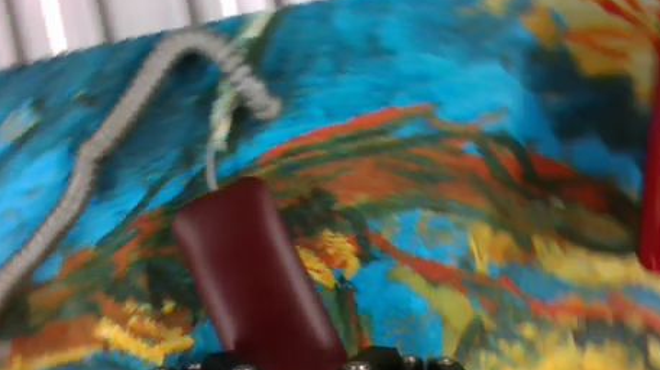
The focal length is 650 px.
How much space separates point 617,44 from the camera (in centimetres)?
32.9

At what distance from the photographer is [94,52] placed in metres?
0.297

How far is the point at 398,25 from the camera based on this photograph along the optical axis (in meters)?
0.315

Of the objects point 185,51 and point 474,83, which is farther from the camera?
point 474,83

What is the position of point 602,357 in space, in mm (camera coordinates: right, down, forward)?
(139, 89, 341)

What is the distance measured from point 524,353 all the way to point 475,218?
0.243ft

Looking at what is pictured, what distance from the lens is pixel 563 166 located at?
331 millimetres

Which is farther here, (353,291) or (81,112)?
(353,291)

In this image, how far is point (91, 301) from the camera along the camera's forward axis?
0.305 m

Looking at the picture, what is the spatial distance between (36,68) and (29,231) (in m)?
0.075

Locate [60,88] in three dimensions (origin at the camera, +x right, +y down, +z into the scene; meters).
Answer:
(-0.124, -0.044, 0.296)

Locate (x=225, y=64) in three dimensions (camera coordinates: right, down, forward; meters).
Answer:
(-0.046, -0.053, 0.284)

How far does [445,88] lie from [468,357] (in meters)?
0.135

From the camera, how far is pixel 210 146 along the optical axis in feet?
1.006

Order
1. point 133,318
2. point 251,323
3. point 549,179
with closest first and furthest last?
point 251,323 < point 133,318 < point 549,179

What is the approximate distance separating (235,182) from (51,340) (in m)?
0.116

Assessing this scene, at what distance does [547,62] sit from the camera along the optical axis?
0.326m

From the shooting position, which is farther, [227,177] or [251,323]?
[227,177]

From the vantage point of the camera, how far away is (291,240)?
0.967 feet

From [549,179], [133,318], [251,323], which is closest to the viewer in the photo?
[251,323]

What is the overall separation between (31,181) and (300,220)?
12.6 cm

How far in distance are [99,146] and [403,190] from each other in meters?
0.144

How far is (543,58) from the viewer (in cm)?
32.5
